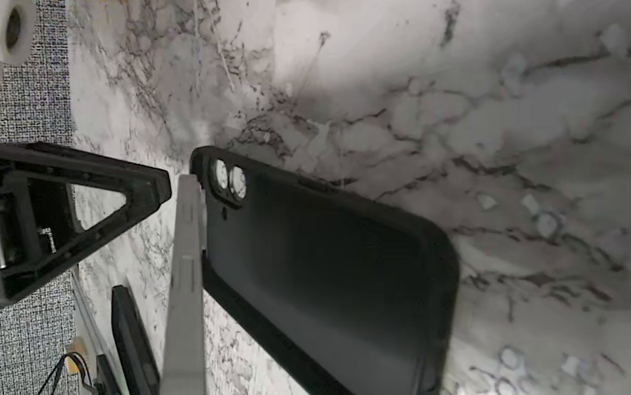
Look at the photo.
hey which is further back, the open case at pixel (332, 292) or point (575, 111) The open case at pixel (332, 292)
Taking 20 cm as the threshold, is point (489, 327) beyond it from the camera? No
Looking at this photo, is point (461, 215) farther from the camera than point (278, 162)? No
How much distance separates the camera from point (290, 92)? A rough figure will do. 19 cm
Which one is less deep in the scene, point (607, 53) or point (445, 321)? Point (607, 53)
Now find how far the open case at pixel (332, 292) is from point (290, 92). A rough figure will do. 7 cm
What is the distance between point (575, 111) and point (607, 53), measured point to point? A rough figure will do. 1 cm
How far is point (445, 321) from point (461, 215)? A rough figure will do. 3 cm
